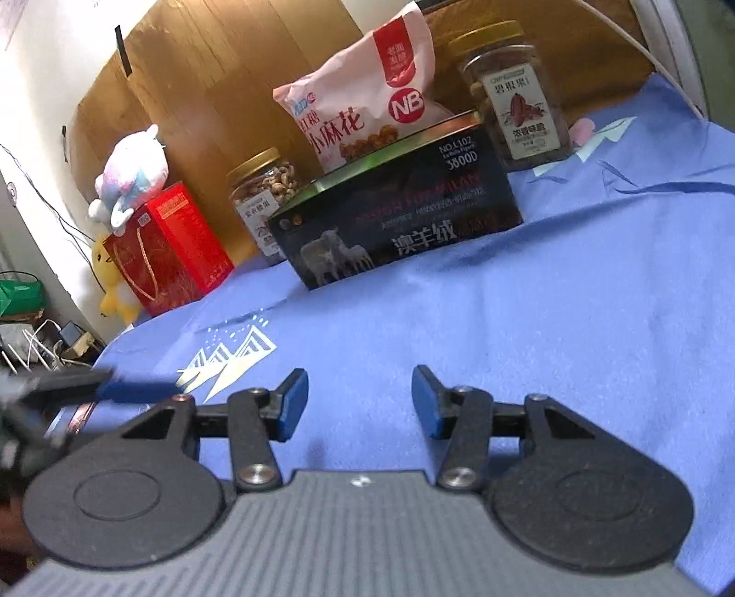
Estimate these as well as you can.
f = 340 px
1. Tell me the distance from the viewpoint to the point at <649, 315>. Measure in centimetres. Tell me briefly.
Depth: 11.6 cm.
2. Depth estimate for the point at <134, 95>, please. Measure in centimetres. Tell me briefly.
Close to 48.3 cm.
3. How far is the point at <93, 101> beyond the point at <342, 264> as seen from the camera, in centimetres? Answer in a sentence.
The point at <93, 101> is 19.9 cm farther back.
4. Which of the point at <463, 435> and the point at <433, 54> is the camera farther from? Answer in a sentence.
That would be the point at <433, 54>.
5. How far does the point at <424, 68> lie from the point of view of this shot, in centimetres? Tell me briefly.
Somewhere near 32.6 cm.
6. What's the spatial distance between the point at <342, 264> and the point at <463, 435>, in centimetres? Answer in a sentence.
That's roughly 23.6 cm.
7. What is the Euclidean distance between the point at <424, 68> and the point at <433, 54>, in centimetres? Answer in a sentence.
They're about 2.3 cm apart.
